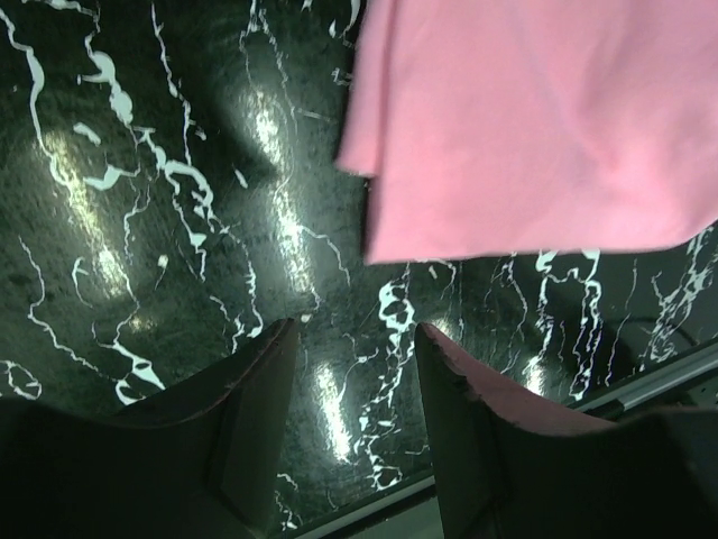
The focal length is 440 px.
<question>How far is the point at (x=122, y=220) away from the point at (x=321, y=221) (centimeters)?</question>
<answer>10.2</answer>
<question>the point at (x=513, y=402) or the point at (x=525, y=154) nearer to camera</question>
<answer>point at (x=513, y=402)</answer>
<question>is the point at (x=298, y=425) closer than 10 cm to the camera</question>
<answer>nope</answer>
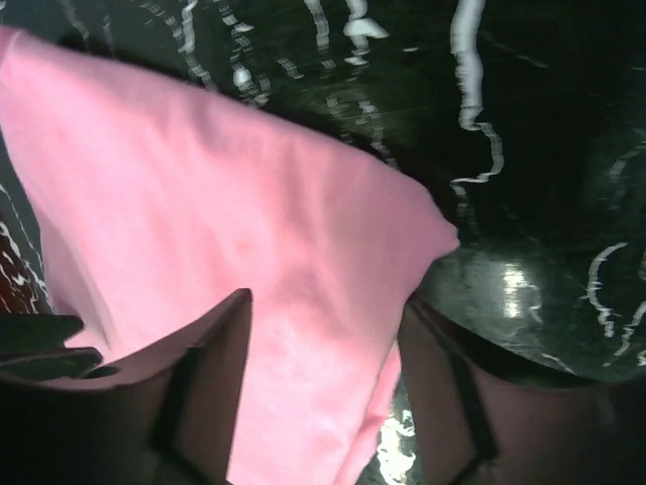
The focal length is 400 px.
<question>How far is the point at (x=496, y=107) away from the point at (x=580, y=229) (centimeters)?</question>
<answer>5.4</answer>
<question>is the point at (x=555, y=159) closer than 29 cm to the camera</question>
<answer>yep</answer>
